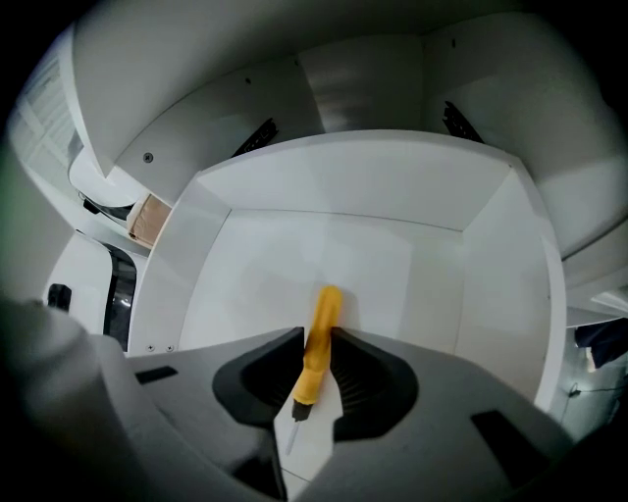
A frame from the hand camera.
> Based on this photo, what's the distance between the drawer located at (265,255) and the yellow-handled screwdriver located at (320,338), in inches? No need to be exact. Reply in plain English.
Roughly 4 inches in a straight line.
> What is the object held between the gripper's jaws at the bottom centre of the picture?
It is a screwdriver.
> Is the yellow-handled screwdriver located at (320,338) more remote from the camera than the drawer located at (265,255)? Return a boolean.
False
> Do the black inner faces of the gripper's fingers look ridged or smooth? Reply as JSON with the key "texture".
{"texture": "ridged"}
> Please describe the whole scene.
A wide-angle view looks past a grey gripper with black fingertips, which is holding a small tool over an open white drawer. The drawer is otherwise empty and sits in a white cabinet with dark metal runners. The corners of the picture are dark, and parts of the room show at the left and right edges.
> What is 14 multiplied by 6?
14 multiplied by 6 is 84.
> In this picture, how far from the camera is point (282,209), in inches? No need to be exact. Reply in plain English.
Close to 7 inches.
